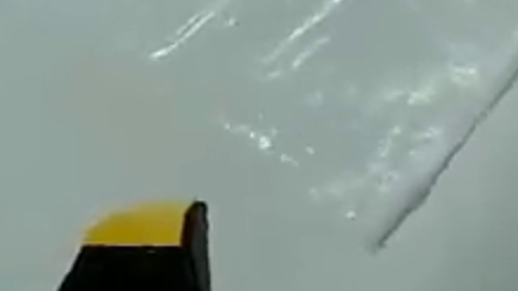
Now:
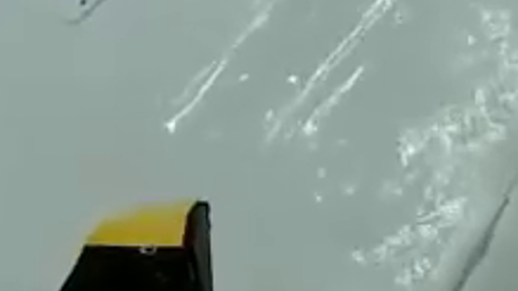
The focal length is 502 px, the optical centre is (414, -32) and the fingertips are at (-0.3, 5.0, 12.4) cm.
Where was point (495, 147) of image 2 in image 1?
[452, 107]
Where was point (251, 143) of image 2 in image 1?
[227, 83]
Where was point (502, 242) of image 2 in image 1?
[444, 194]
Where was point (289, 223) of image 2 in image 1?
[249, 158]
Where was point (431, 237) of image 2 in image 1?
[380, 184]
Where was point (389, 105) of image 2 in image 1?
[361, 61]
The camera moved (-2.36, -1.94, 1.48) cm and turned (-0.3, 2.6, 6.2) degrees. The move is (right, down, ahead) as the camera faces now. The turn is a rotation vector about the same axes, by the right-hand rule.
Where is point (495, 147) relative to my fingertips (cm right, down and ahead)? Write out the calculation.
In image 1: (452, 107)
Lens distortion: large, but it has little effect on this depth
Without the rotation = (452, 107) rotated by (0.3, -2.6, -6.2) degrees = (444, 100)
Parallax in x = 444 - 495 = -51 px
Pixels from centre = 444 - 414 = 30 px
Depth = (focal length * move right - pixels from centre * move ahead) / parallax = (502 * (-2.36) - 30 * 1.48) / (-51) = (-1184.72 - 44.4) / (-51) = -1229.12 / (-51) = 24.1 cm
Right of the camera ≈ 4.1 cm
Down from the camera ≈ 9.1 cm
Offset = (right, down, depth) - fingertips = (4.1, 9.1, 24.1) - (-0.3, 5.0, 12.4) = (4.4, 4.1, 11.7) cm
Between the fingers? no
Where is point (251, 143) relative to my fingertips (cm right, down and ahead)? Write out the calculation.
In image 1: (227, 83)
Lens distortion: too large to triangulate
Depth ≈ 26.7 cm
Right of the camera ≈ -9.4 cm
Down from the camera ≈ 10.1 cm
Offset = (right, down, depth) - fingertips = (-9.4, 10.1, 26.7) - (-0.3, 5.0, 12.4) = (-9.1, 5.1, 14.3) cm
Between the fingers? no
